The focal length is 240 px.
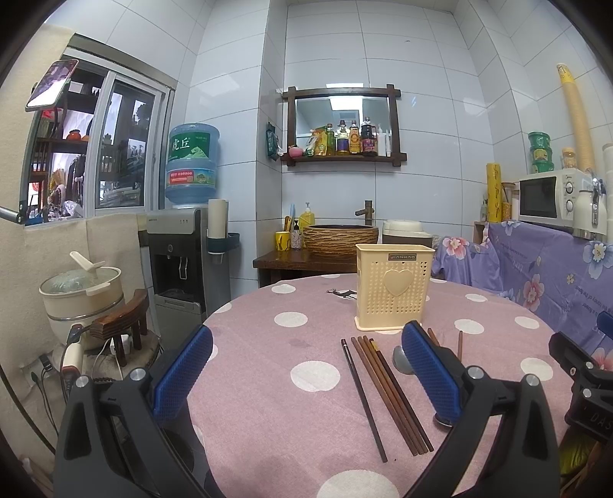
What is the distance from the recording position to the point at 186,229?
0.89 meters

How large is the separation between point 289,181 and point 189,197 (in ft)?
2.28

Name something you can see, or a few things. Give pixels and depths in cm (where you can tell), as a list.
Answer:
- basin sink (341,237): 103.1 cm
- pot (80,291)
- water dispenser (180,260)
- cream perforated utensil holder (394,287): 39.9 cm

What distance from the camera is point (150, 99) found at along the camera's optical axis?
2.752 feet

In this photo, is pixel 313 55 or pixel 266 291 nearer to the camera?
pixel 266 291

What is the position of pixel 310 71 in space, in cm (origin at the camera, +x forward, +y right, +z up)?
(128.1, 2.6, 131.7)

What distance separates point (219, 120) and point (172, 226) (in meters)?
0.64

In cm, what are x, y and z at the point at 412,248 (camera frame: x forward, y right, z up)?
(44.6, 21.5, 1.9)

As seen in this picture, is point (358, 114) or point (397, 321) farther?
point (358, 114)

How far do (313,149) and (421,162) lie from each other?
2.249 ft

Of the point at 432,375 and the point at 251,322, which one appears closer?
the point at 432,375

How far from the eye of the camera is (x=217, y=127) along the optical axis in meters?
1.07

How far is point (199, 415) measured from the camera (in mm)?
204

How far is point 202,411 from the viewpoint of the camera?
0.21 m

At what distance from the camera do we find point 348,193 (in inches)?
55.42

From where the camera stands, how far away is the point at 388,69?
116.9cm

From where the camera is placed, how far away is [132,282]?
2.849 ft

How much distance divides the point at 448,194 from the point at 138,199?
5.913 ft
